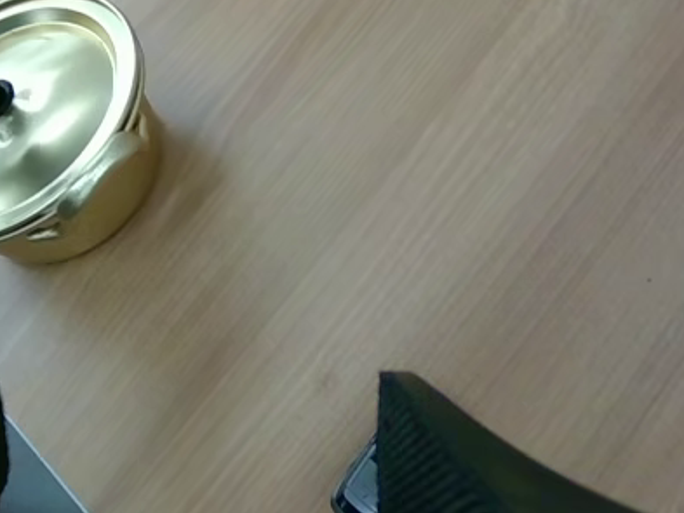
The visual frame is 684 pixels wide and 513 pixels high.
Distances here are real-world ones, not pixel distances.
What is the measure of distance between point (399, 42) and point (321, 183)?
0.105 m

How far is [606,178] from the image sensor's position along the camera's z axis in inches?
13.54

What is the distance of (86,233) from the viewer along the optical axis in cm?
36.1

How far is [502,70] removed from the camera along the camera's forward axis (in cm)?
38.3

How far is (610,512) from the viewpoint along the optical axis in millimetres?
75

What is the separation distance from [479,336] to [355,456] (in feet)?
0.259

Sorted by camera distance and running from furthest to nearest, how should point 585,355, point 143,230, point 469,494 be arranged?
point 143,230 → point 585,355 → point 469,494

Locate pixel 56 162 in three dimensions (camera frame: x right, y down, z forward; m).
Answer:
(-0.144, -0.047, 0.324)

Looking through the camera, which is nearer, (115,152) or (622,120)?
(115,152)

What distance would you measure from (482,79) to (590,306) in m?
0.141

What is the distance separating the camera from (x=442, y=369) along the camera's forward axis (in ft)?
1.049

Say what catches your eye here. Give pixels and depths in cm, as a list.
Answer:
- car (357, 494): 28.6 cm

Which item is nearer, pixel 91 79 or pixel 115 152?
pixel 115 152

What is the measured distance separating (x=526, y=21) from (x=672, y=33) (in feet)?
0.246

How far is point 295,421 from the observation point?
0.322 meters

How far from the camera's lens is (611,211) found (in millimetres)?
336

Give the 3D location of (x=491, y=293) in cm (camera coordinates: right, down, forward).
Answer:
(7.0, 1.7, 33.1)

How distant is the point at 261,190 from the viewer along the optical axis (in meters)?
0.380
